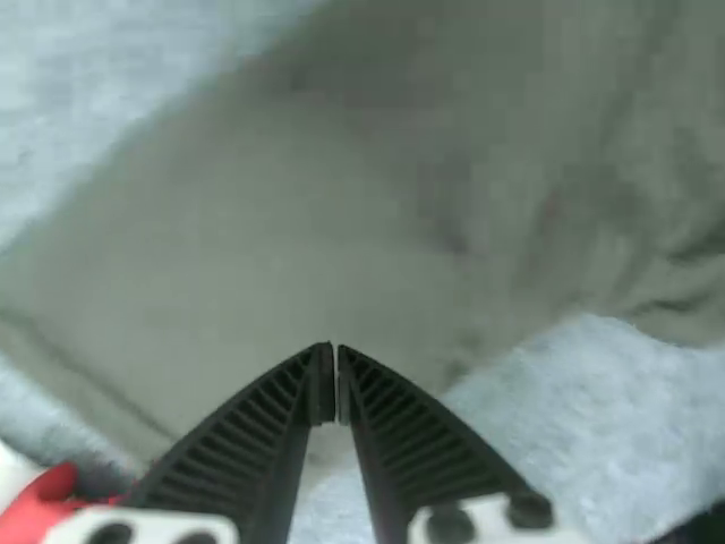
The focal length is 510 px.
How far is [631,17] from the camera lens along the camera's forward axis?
0.180 metres

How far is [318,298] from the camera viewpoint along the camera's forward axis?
21.5cm

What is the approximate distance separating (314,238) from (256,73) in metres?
0.065

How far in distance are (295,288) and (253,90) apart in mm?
79

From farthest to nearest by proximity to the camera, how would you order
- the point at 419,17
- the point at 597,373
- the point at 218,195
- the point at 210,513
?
the point at 597,373 → the point at 218,195 → the point at 419,17 → the point at 210,513

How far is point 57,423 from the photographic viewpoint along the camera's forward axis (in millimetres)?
237

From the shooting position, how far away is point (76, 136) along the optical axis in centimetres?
19.5

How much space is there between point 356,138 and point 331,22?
1.60 inches

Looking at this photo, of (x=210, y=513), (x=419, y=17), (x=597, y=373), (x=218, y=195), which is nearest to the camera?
(x=210, y=513)

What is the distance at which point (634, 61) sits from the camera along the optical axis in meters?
0.184

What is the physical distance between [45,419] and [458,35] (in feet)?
0.792

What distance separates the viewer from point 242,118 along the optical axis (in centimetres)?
19.2

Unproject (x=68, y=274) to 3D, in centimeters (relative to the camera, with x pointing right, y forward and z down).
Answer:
(-12.1, 21.3, 0.1)

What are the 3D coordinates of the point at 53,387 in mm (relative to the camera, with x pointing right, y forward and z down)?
(-138, 231, 51)

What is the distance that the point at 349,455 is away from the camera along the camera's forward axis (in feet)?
0.787

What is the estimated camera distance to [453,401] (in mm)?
231

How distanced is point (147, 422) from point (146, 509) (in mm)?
176

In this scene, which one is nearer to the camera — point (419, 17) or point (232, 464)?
point (232, 464)

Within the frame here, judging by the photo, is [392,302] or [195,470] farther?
[392,302]

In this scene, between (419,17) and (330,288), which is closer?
(419,17)

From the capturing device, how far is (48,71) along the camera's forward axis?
0.617ft

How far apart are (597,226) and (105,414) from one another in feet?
0.750

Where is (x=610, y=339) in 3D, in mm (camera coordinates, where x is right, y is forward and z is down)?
(107, 220, 29)
